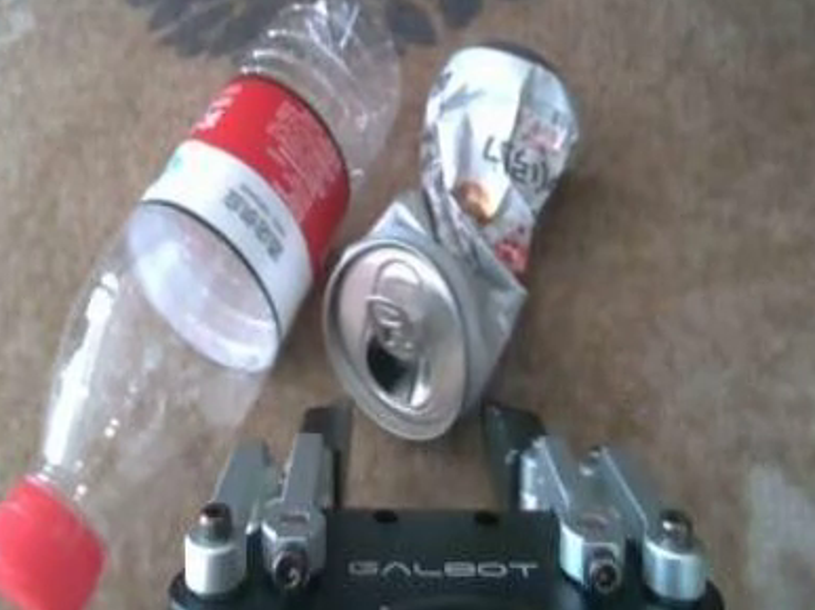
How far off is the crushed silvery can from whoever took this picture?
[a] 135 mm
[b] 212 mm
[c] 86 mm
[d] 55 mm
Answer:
[b]
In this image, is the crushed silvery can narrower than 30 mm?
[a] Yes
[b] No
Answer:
[b]
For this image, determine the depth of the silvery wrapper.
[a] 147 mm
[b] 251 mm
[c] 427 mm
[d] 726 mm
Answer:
[b]
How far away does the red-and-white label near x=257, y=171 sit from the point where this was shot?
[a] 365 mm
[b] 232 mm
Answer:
[b]
